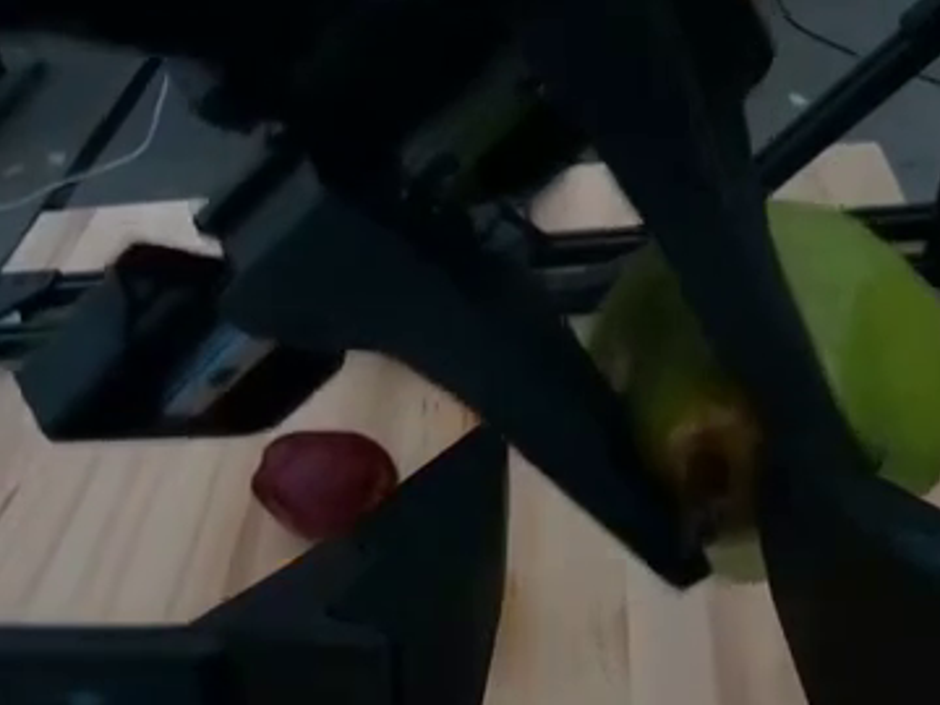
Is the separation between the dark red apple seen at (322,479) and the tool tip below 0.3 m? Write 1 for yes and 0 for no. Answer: 0
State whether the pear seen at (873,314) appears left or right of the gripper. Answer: Right.
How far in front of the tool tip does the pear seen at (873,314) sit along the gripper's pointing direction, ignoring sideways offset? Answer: 0.029 m.
